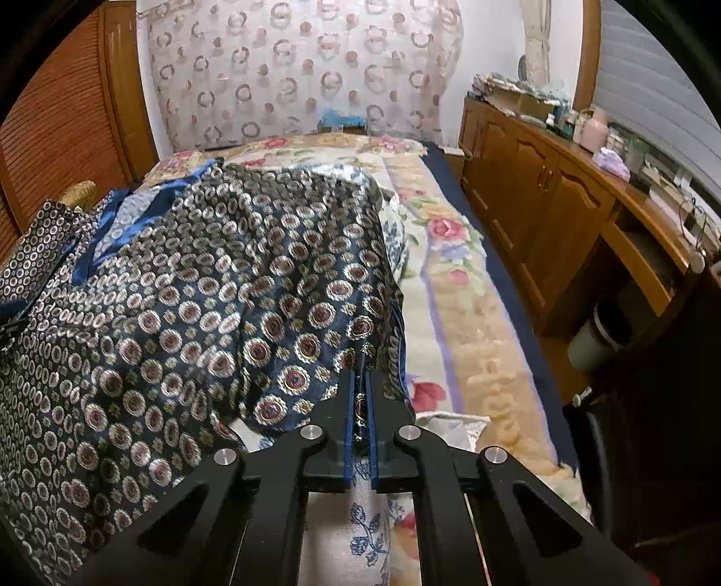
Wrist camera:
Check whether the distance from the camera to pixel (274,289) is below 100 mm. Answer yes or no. No.
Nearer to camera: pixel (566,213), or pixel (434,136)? Pixel (566,213).
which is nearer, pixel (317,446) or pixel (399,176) Pixel (317,446).
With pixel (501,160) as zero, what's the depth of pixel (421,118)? 382 mm.
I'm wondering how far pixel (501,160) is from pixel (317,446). 1652 mm.
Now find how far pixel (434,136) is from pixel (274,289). 2080 mm.
